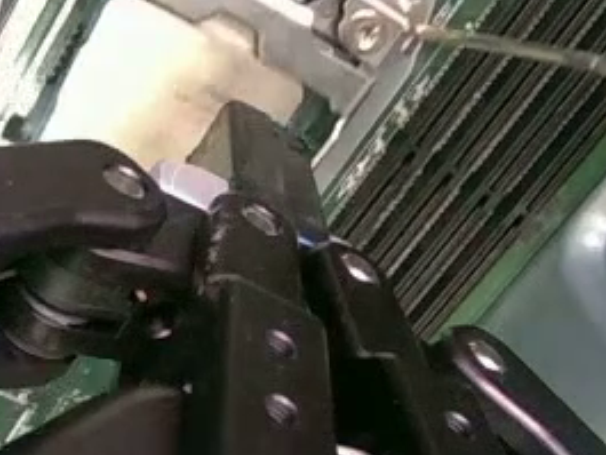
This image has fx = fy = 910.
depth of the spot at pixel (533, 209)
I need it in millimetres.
about 210mm
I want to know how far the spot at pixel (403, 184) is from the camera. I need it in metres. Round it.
about 0.20m
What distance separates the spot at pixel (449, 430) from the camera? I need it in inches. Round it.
about 4in
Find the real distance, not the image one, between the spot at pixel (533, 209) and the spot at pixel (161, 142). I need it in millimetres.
about 86mm
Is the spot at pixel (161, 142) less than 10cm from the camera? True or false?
false
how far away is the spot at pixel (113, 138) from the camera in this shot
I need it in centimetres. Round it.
about 18cm
